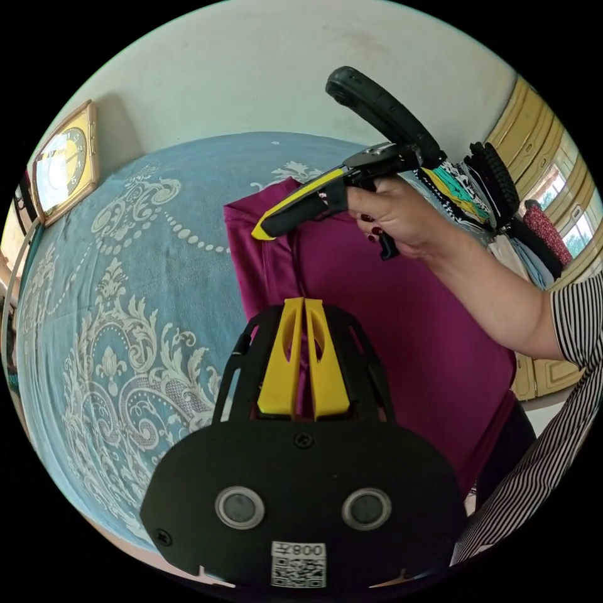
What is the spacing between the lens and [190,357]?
0.160 metres

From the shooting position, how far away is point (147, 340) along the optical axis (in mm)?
154

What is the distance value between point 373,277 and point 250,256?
16.8 centimetres

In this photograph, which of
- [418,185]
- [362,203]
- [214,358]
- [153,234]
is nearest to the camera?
[362,203]

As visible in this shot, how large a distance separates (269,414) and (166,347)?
6.62 inches

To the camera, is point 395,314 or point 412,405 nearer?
point 412,405

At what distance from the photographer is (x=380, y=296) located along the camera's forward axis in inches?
8.79

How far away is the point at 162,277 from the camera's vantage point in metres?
0.185

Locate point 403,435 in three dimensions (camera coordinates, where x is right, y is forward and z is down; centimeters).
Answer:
(3.5, 4.5, 4.5)

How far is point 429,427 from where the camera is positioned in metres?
0.160

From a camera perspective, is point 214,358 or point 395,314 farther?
point 395,314

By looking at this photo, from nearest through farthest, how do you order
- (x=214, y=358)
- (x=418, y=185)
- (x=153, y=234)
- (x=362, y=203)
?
1. (x=362, y=203)
2. (x=214, y=358)
3. (x=153, y=234)
4. (x=418, y=185)

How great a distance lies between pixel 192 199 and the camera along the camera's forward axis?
243 mm

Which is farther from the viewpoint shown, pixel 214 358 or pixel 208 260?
pixel 208 260

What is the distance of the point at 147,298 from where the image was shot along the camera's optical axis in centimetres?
17.1

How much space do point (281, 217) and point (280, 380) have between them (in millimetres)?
157

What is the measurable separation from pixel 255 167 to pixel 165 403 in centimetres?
44.0

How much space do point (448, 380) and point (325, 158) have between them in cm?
56.8

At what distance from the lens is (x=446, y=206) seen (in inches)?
17.80

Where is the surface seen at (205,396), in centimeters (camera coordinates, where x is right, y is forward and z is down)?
(-9.9, 14.8, 9.1)

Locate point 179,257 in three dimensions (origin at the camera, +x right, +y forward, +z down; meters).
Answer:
(-0.168, 0.200, -0.066)

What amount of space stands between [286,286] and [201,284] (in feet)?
0.342

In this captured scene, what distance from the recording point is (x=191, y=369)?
0.155 meters
